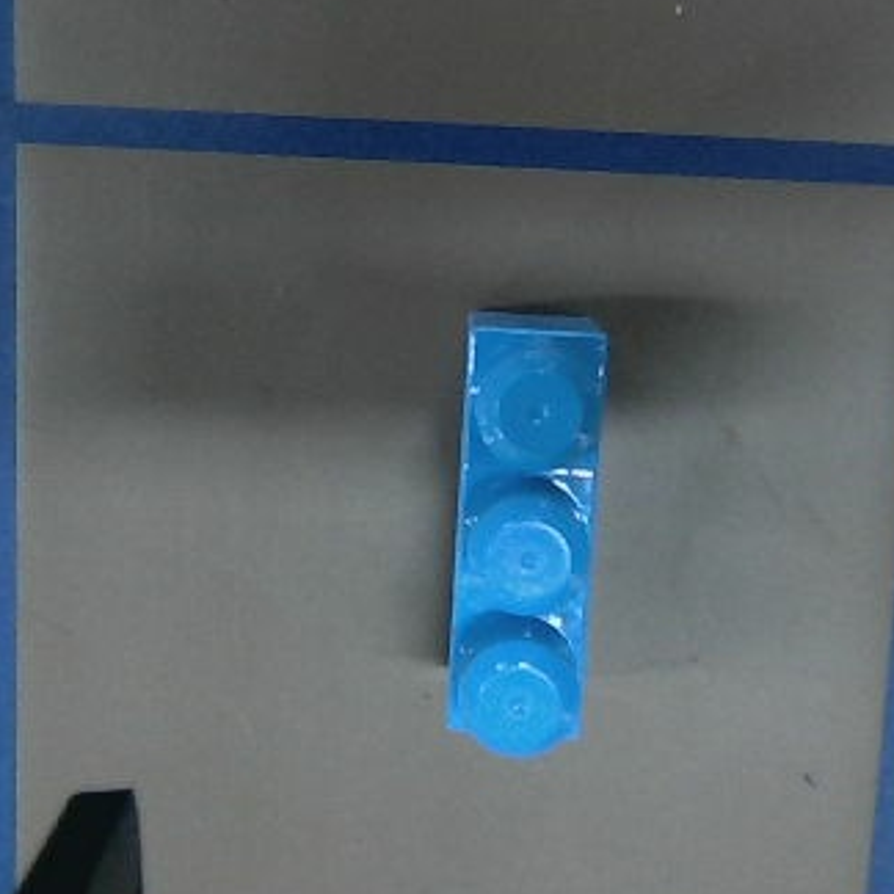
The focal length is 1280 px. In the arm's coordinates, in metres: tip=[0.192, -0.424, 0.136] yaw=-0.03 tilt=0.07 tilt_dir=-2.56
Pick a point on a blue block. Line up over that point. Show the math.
Blue block: at (522, 533)
Where the gripper would land: (528, 557)
Error right in the image: about -0.001 m
Error up in the image: about 0.005 m
Image right, in the arm's axes = (cos(yaw), sin(yaw)) = (cos(-0.03), sin(-0.03)) = (1.000, -0.030)
Image up, in the arm's axes = (-sin(yaw), cos(yaw)) = (0.030, 1.000)
Move = error right * image right + error up * image up = -0.001 * (1.000, -0.030) + 0.005 * (0.030, 1.000) = (-0.001, 0.005) m
Goal = tip + move = (0.192, -0.424) + (-0.001, 0.005) = (0.191, -0.419) m
Distance to move = sqrt((-0.001)^2 + 0.005^2) = 0.005 m
Already lined up (within 0.02 m)? 0.005 < 0.02, so yes
